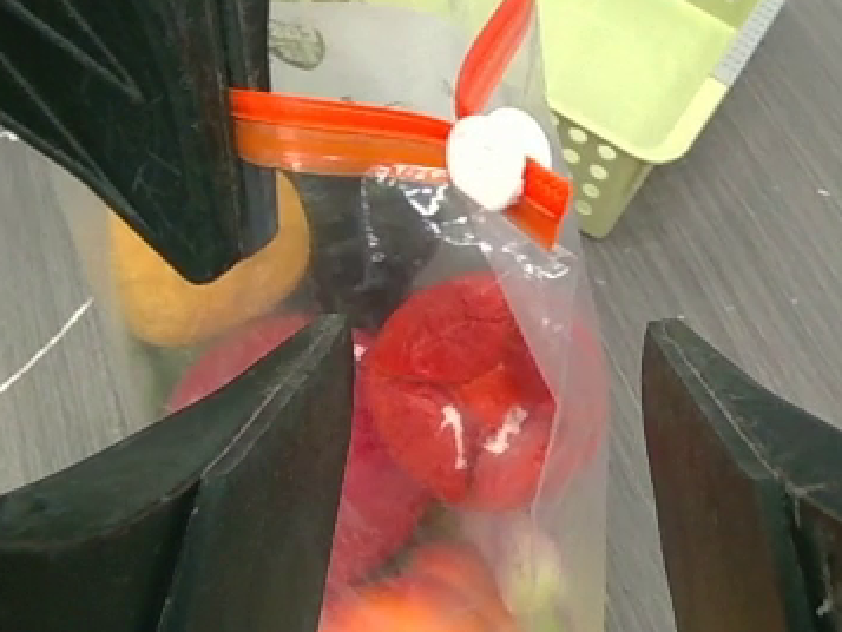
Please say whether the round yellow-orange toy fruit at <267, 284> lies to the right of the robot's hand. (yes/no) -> no
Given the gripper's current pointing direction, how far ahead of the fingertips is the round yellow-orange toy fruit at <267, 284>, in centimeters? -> 2.7
